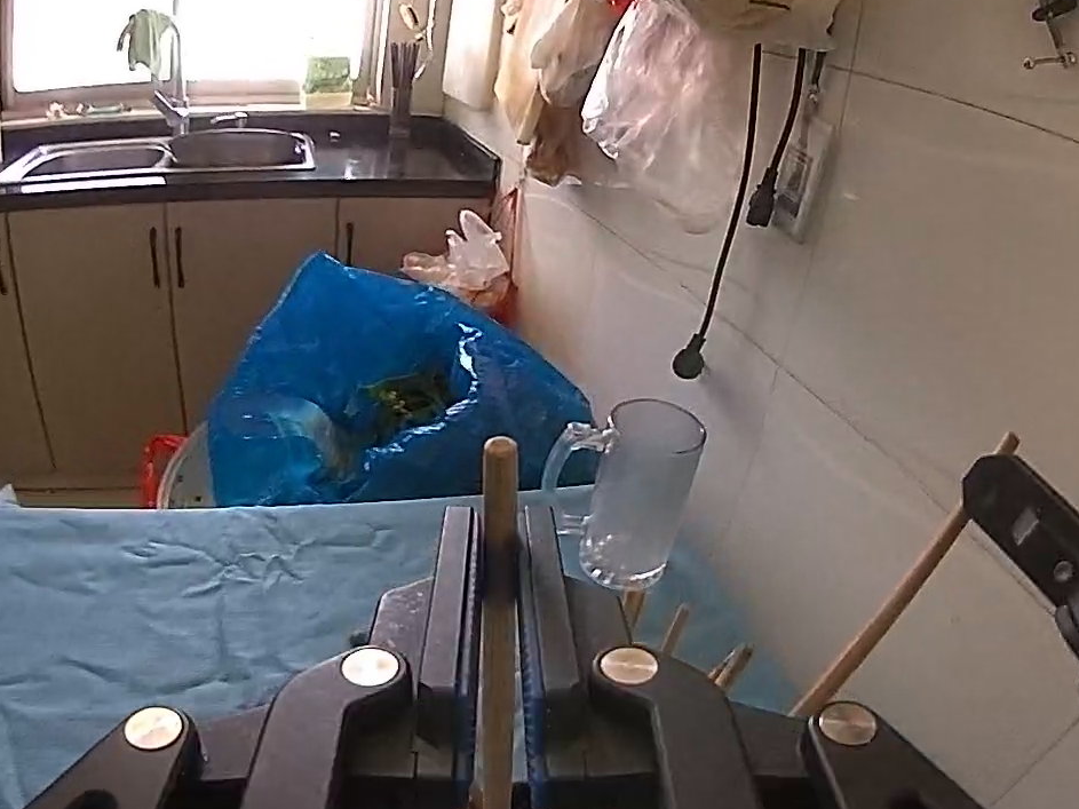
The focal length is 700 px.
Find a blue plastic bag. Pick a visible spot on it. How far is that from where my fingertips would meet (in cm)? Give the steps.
Where the fingertips would meet: pixel (498, 528), depth ≈ 13.1 cm
Blue plastic bag: pixel (299, 429), depth ≈ 82.1 cm
Forward = object depth − fingertip depth = 82.1 − 13.1 = 69.0 cm
Right of the fingertips ≈ -24.1 cm
Down from the fingertips ≈ 6.6 cm
Distance = √(forward² + right² + down²) = √(69.0² + (-24.1)² + 6.6²) = 73.4 cm
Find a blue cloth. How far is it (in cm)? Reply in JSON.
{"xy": [45, 626], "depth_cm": 43.1}
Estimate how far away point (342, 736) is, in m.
0.066
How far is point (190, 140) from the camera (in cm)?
140.9
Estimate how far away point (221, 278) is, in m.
1.415
